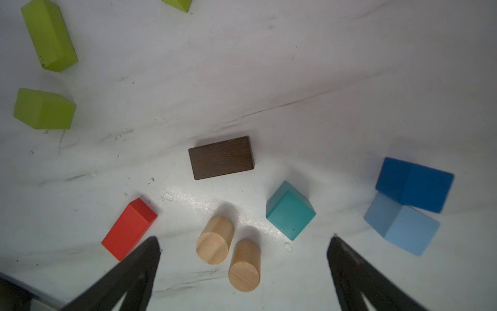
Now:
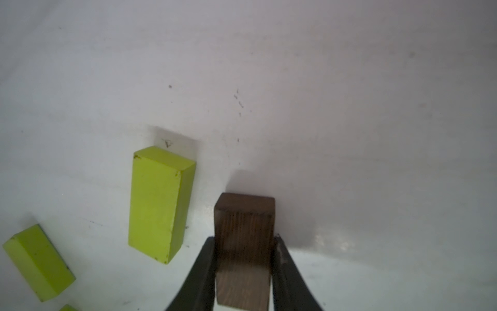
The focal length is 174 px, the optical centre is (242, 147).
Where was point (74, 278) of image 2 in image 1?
[77, 60]
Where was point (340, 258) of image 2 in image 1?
[287, 12]
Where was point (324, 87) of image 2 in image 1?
out of view
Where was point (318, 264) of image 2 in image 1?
[274, 19]
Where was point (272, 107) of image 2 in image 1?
out of view
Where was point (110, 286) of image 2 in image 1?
[113, 62]
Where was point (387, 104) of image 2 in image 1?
out of view
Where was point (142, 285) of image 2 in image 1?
[144, 55]
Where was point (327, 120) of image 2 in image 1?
out of view
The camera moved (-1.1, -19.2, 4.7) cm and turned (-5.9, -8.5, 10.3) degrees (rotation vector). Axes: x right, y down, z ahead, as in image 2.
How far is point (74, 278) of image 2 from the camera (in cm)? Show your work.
Same point in image 1: (77, 60)
Lens distortion: small, but non-square pixels can throw off triangulation
Estimated depth: about 16.1 cm
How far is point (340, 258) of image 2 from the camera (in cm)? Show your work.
Same point in image 1: (287, 12)
Lens distortion: small, but non-square pixels can throw off triangulation
Estimated depth: about 9.2 cm
